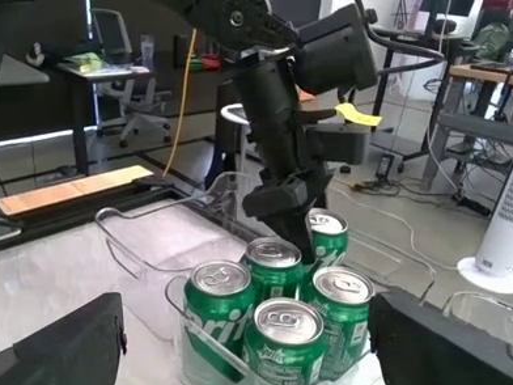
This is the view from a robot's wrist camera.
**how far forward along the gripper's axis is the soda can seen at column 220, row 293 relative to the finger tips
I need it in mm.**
around 228 millimeters

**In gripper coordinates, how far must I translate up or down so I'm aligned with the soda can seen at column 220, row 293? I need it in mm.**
118 millimeters down

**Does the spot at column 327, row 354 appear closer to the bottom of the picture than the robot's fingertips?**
yes

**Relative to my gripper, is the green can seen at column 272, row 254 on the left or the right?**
right

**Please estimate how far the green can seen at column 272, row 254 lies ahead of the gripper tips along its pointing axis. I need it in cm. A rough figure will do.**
around 29 centimeters

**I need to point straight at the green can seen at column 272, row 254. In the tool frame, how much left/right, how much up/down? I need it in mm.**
53 millimeters to the right / 109 millimeters down

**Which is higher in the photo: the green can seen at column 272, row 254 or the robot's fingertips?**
the green can seen at column 272, row 254

